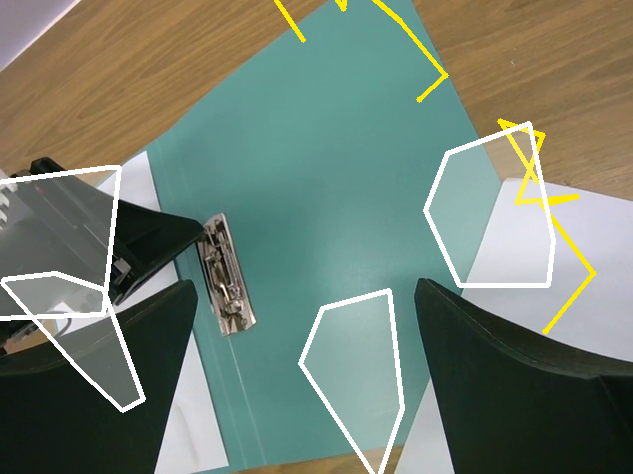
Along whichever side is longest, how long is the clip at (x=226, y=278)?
9.8cm, roughly.
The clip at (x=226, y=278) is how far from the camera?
Its depth is about 32.3cm.
